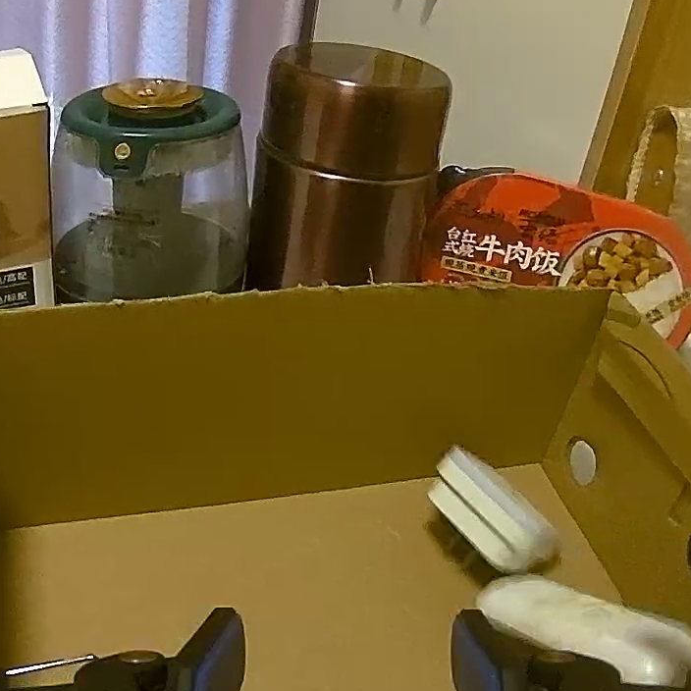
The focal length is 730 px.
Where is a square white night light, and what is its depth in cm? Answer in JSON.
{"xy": [494, 504], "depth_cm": 33.9}
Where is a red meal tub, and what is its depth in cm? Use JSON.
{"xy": [565, 255], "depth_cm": 47.1}
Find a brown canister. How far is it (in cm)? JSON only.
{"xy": [350, 167], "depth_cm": 38.5}
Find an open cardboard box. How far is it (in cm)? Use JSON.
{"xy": [252, 401], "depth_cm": 32.8}
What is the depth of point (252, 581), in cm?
34.1
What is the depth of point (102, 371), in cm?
29.1
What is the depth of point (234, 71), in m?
1.191
